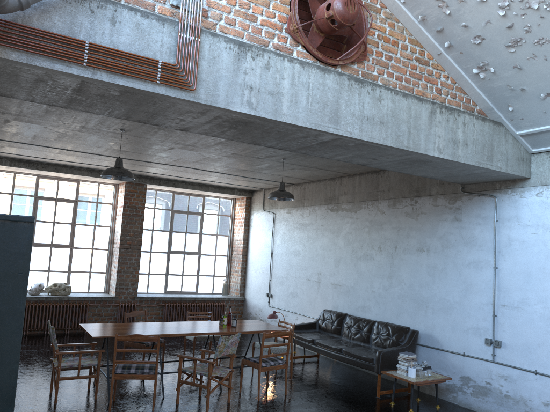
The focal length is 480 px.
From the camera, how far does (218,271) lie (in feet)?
46.2

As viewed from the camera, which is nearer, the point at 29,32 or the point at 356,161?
the point at 29,32

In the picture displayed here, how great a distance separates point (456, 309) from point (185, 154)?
5.44m

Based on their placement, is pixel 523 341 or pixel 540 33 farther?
pixel 523 341

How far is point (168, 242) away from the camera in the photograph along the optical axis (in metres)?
13.3

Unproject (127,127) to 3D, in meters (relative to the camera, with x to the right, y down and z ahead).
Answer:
(-2.23, -1.18, 7.20)

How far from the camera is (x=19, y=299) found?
290 centimetres

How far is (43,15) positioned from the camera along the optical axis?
354 cm

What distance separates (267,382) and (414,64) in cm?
523

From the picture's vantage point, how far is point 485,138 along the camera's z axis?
20.4ft

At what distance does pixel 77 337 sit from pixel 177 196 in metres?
4.62

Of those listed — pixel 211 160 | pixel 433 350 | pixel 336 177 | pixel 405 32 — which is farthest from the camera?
pixel 336 177

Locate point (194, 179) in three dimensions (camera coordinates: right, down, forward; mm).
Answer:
(-2060, -677, 12136)

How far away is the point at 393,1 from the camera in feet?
17.8

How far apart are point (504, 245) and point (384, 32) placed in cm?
361

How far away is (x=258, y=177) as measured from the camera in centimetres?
1121

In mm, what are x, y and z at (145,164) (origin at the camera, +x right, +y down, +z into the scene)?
(-2850, -903, 10464)

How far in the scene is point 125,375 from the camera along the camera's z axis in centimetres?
619

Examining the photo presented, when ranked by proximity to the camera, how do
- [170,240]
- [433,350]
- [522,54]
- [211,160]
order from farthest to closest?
1. [170,240]
2. [211,160]
3. [433,350]
4. [522,54]

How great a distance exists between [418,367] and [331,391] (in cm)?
145

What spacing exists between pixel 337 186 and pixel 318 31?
5.58 m

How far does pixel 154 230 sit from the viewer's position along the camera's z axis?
43.0ft

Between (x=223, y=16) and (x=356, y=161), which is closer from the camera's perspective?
(x=223, y=16)
